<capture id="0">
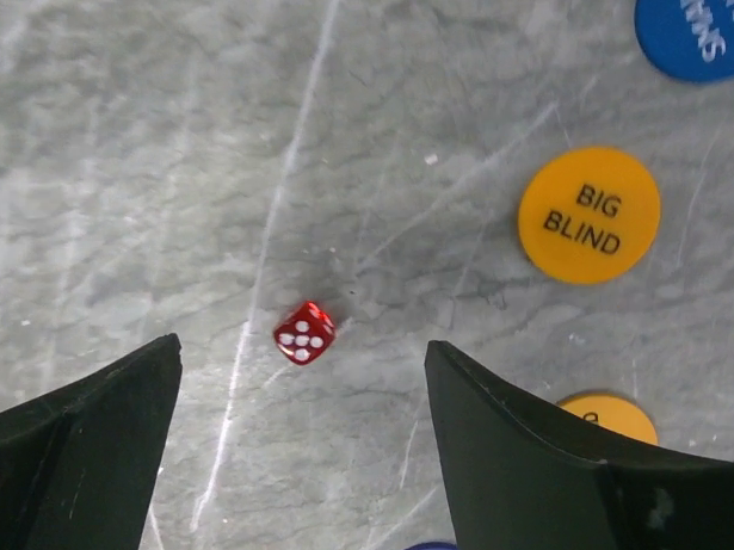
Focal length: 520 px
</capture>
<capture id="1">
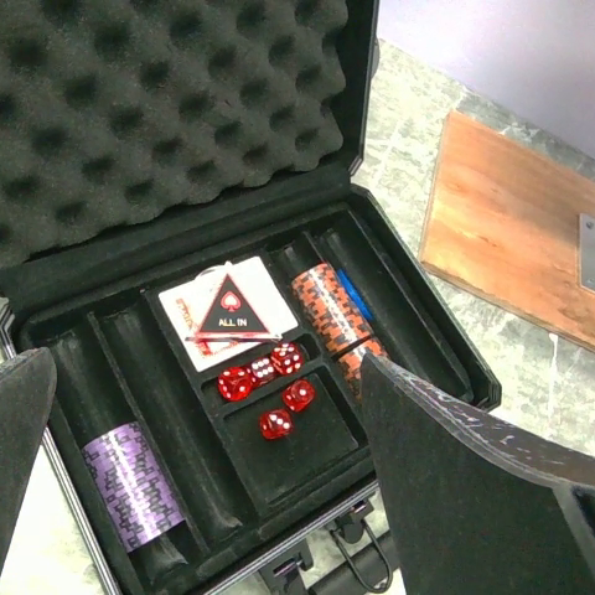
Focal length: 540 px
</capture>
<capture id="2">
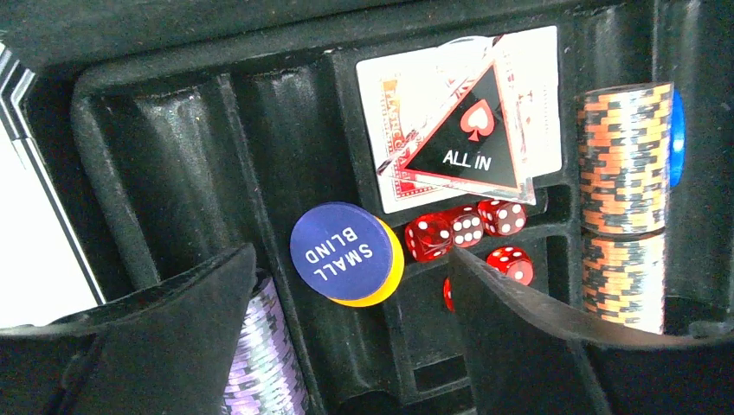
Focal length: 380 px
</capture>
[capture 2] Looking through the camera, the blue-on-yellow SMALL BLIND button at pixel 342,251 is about 16.6 centimeters away.
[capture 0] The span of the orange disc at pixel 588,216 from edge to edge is 4.9 centimeters.
